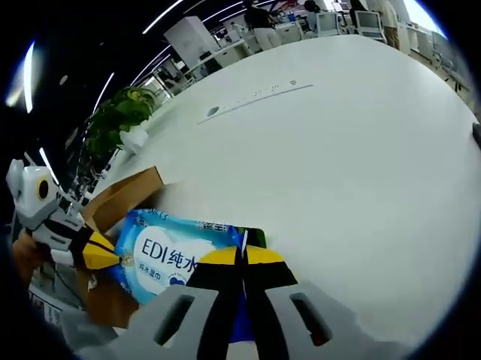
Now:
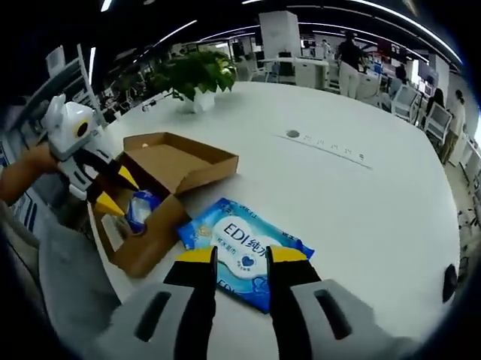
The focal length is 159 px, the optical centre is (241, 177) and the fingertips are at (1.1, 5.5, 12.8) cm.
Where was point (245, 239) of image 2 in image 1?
[164, 254]
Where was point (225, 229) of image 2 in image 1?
[142, 250]
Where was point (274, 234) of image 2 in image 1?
[198, 232]
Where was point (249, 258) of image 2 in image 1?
[177, 279]
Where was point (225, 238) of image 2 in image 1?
[146, 261]
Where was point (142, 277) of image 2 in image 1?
[125, 326]
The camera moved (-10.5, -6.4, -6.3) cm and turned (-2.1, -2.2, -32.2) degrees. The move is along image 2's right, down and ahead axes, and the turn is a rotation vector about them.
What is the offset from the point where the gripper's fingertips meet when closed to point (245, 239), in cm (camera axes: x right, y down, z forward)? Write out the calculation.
In image 1: (164, 254)
Lens distortion: too large to triangulate
Depth ≈ 20.7 cm
Right of the camera ≈ 0.6 cm
Down from the camera ≈ 8.6 cm
From the fingertips = (right, down, depth) − fingertips = (0.6, 8.6, 20.7) − (1.1, 5.5, 12.8) = (-0.5, 3.1, 7.9) cm
Would the fingertips close on that exact spot? no
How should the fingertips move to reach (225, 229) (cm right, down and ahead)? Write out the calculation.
In image 1: (142, 250)
Lens distortion: too large to triangulate
Depth ≈ 22.1 cm
Right of the camera ≈ -2.3 cm
Down from the camera ≈ 7.7 cm
From the fingertips = (right, down, depth) − fingertips = (-2.3, 7.7, 22.1) − (1.1, 5.5, 12.8) = (-3.4, 2.2, 9.3) cm
Would the fingertips close on that exact spot? no
